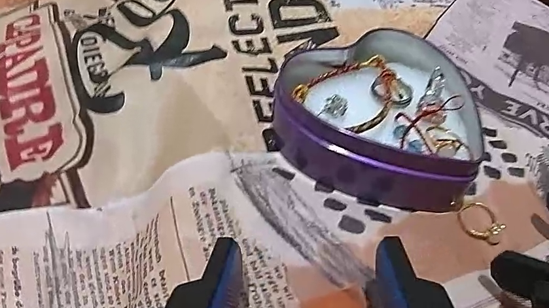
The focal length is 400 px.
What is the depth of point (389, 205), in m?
0.18
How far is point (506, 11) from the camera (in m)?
0.31
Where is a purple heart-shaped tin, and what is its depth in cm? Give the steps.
Position in the image: (362, 169)
Endpoints: (274, 95), (483, 135)
Apparent span = √((483 - 274)² + (135 - 95)²) = 213 px
Physical span ≈ 9.5 cm
Distance = focal length × physical span / apparent span = 400 × 9.5 / 213 = 17.8 cm
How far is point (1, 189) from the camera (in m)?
0.16
